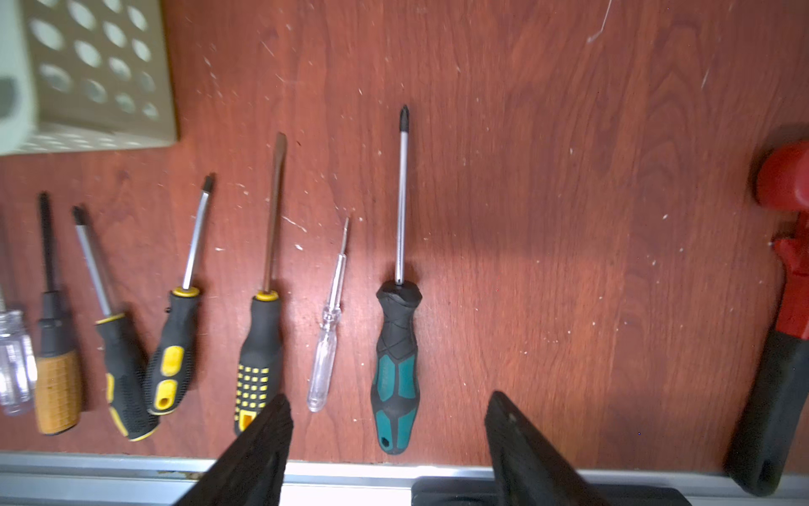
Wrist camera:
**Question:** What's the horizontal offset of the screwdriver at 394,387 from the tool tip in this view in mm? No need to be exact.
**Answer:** left by 1

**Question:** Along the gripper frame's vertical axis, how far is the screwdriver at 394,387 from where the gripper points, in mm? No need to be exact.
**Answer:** down by 59

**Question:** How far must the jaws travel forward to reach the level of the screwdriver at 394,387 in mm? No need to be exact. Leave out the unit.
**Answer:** 58

